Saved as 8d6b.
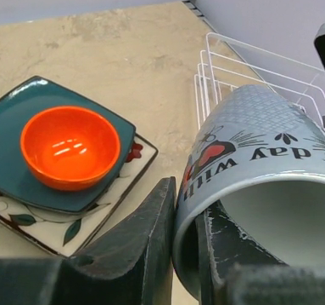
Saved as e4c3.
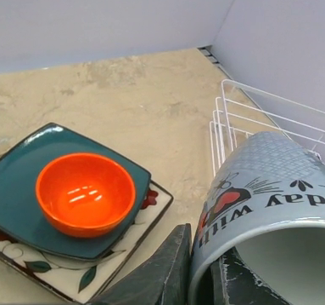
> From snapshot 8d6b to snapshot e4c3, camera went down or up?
up
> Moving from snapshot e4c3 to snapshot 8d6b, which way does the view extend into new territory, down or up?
down
